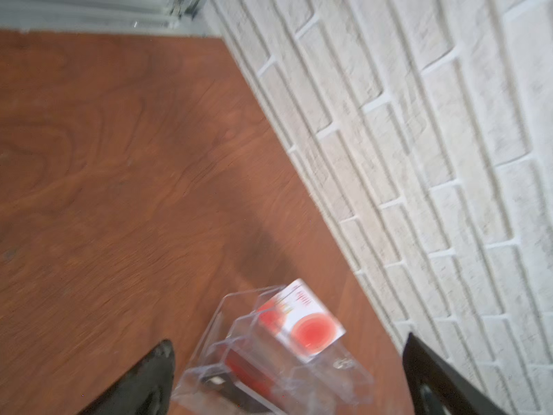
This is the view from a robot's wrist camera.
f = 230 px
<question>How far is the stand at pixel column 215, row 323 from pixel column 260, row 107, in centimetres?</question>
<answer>They're about 37.0 centimetres apart.</answer>
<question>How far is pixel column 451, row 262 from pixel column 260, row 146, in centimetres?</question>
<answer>They're about 43.6 centimetres apart.</answer>
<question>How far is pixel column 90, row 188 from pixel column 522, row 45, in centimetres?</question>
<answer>They're about 51.9 centimetres apart.</answer>
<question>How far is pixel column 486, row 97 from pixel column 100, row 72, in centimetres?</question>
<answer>They're about 49.4 centimetres apart.</answer>
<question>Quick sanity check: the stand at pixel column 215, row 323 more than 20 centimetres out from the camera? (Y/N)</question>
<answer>Y</answer>
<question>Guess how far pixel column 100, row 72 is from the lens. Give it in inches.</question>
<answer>Its depth is about 10.7 inches.</answer>
